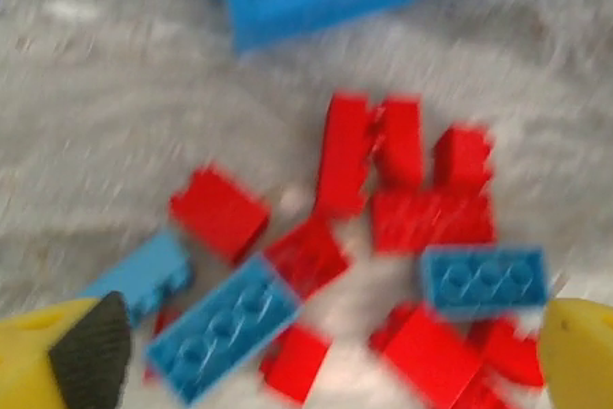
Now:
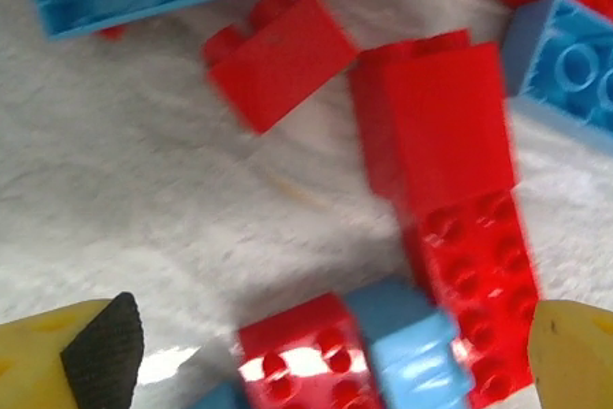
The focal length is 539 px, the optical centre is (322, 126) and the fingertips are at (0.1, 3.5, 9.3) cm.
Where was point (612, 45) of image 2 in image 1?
[471, 257]
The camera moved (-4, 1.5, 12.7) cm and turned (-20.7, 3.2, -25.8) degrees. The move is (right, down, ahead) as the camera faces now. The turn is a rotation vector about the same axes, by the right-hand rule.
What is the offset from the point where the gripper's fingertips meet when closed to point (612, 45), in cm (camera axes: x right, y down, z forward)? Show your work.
In image 1: (471, 257)
Lens distortion: small
With the camera's turn undone = (471, 257) rotated by (20.7, -3.2, 25.8) degrees = (409, 108)
Parallax in x = 409 − 612 = -203 px
Pixels from centre = 409 − 322 = 87 px
Depth = (focal length × move right − pixels from centre × move ahead) / parallax = (539 × (-4) − 87 × 12.7) / (-203) = (-2156 − 1104.9) / (-203) = -3260.9 / (-203) = 16.1 cm
Right of the camera = (x − centre x) × depth / focal length = (612 − 322) × 16.1 / 539 = 8.7 cm
Down from the camera = (y − centre y) × depth / focal length = (45 − 126) × 16.1 / 539 = -2.4 cm
Offset = (right, down, depth) − fingertips = (8.7, -2.4, 16.1) − (0.1, 3.5, 9.3) = (8.6, -5.9, 6.8) cm
Between the fingers? no
